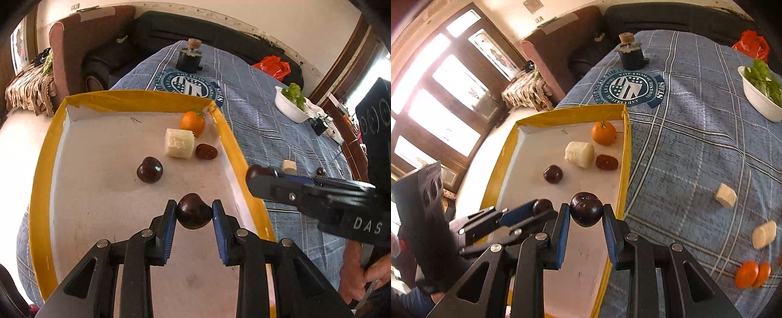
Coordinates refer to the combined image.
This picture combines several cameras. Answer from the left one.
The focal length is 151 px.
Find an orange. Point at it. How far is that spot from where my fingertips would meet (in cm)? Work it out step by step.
Where the fingertips would meet: pixel (194, 204), depth: about 13.1 cm
Orange: pixel (192, 122), depth: about 20.2 cm
Forward = object depth - fingertip depth = 20.2 - 13.1 = 7.1 cm
Right of the fingertips: about -0.3 cm
Down from the fingertips: about -9.3 cm
Distance = sqrt(forward^2 + right^2 + down^2) = sqrt(7.1^2 + (-0.3)^2 + (-9.3)^2) = 11.7 cm
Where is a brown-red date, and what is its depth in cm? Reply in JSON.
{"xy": [206, 152], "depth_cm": 19.6}
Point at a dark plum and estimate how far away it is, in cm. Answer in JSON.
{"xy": [194, 211], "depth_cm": 11.0}
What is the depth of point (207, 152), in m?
0.196
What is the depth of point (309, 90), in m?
1.253
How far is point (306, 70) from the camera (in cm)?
111.4
